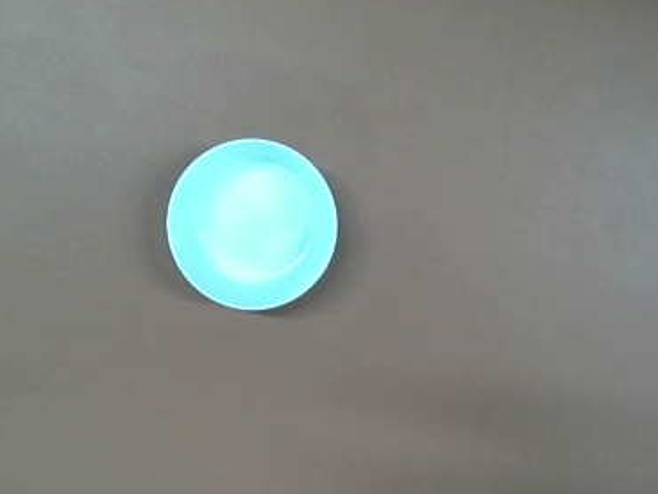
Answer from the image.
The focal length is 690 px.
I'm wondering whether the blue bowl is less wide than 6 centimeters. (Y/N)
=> N
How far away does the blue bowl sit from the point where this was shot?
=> 52.4 centimeters from the camera.
